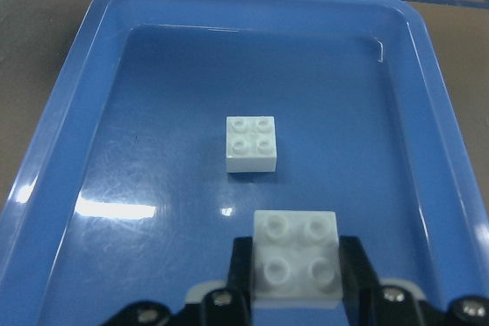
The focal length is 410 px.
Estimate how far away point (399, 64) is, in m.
0.32
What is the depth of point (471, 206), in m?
0.23
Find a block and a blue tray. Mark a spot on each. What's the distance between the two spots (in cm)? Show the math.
Block: at (251, 134), depth ≈ 26.4 cm
Blue tray: at (125, 212), depth ≈ 25.1 cm
Gap across the image ≈ 9.0 cm
Depth gap = 26.4 - 25.1 = 1.3 cm
Total distance = sqrt(gap across the image^2 + depth gap^2) = sqrt(9.0^2 + 1.3^2) = 9.1 cm
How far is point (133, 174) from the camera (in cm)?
26.6
